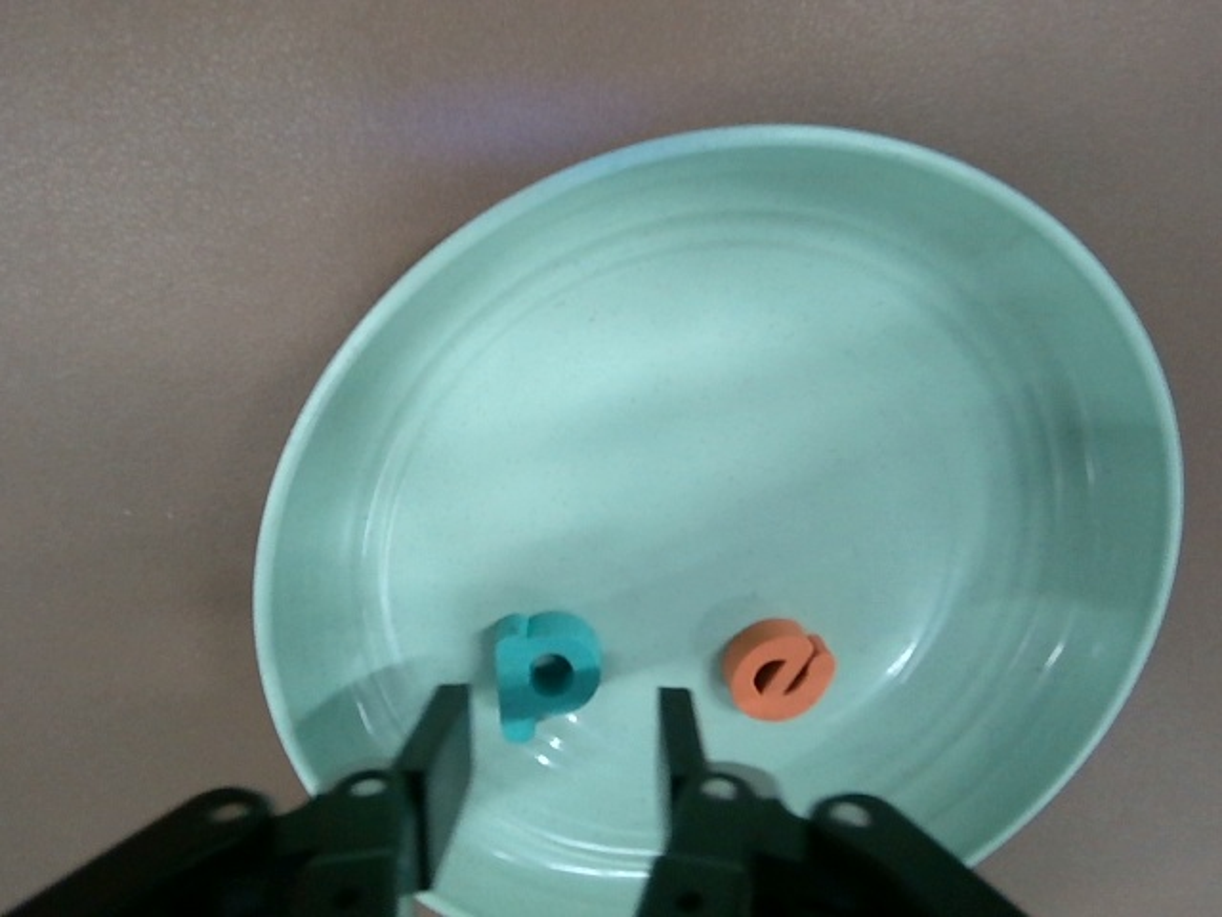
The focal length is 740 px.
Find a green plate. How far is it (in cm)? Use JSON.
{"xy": [736, 377], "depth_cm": 16.1}
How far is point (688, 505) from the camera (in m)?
0.17
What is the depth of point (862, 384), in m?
0.17
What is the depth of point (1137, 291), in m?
0.17
